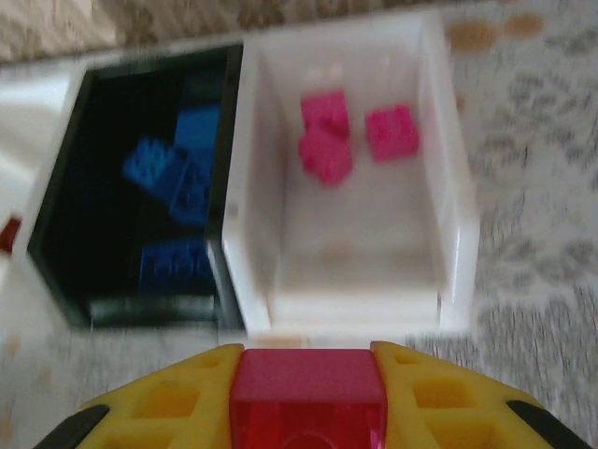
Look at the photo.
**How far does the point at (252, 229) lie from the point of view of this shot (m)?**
Around 0.197 m.

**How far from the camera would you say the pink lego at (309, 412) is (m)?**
Around 0.069 m.

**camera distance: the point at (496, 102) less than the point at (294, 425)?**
No.

